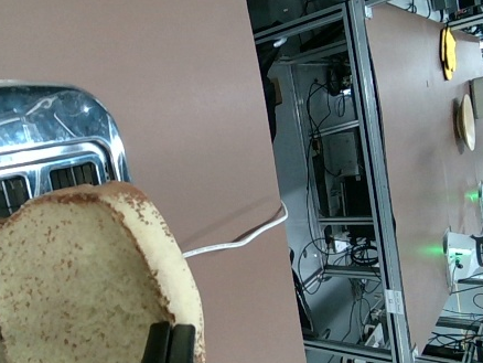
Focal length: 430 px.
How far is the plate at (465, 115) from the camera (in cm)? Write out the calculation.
Physical span ≈ 23.4 cm
Opposite edges: (463, 100), (468, 147)
Span in pixels = √((468 − 463)² + (147 − 100)²) = 47 px
Depth = focal length × physical span / span in pixels = 430 × 23.4 / 47 = 214.1 cm
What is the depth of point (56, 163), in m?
0.27
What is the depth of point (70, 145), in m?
0.28
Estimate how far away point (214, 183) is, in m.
0.67
